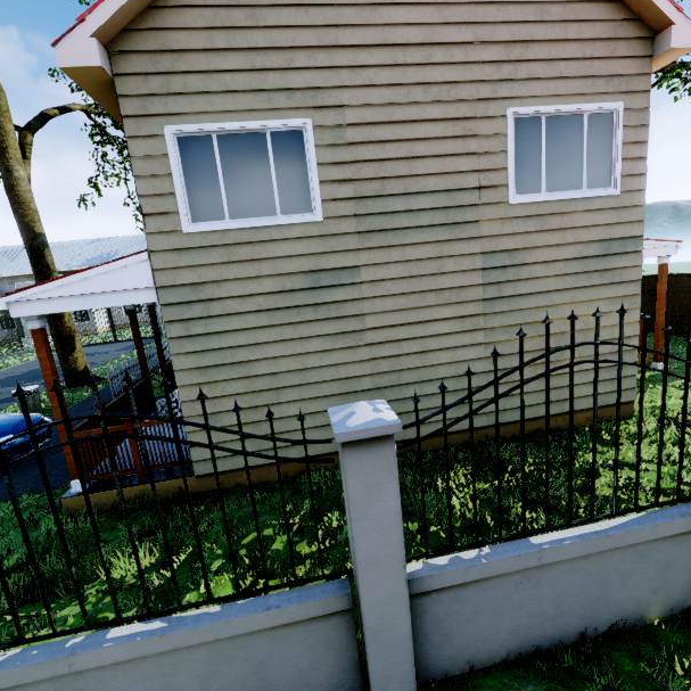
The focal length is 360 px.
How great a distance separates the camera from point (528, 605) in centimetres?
295

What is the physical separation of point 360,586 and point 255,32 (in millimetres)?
6454

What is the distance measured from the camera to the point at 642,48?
5660 mm

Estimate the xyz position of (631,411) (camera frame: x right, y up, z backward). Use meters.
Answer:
(5.43, -1.25, -6.90)

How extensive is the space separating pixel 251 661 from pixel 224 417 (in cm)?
352

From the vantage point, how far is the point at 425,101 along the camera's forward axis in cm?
535

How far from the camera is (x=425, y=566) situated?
2.81 meters

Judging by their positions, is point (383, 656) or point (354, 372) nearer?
point (383, 656)

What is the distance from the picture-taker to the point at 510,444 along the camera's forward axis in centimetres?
641

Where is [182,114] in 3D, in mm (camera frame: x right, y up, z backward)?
(-2205, 3136, -4928)

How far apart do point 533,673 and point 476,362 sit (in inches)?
162

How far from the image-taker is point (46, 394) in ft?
46.1

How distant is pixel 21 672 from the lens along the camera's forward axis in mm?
2400

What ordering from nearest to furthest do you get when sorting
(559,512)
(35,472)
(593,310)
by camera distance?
1. (559,512)
2. (593,310)
3. (35,472)

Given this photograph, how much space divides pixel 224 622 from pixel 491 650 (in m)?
2.15

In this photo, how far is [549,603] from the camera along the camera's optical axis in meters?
2.98

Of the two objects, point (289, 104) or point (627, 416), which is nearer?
point (289, 104)

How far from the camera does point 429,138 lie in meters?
5.45

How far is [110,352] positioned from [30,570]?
22.3 meters

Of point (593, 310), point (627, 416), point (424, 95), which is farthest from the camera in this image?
point (627, 416)

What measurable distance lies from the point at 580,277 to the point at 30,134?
1892 centimetres

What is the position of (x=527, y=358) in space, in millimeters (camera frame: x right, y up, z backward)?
(3188, -217, -6352)

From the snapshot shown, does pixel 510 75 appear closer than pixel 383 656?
No
